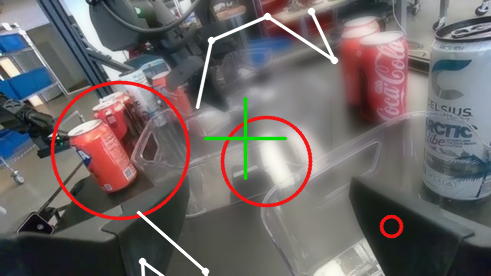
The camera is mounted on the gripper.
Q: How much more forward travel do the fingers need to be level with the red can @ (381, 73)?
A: 248 millimeters
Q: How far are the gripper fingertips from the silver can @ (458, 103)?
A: 187 millimeters
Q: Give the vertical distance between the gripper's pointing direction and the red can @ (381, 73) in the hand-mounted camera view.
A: 25 millimeters up
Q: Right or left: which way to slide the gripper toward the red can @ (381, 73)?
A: right
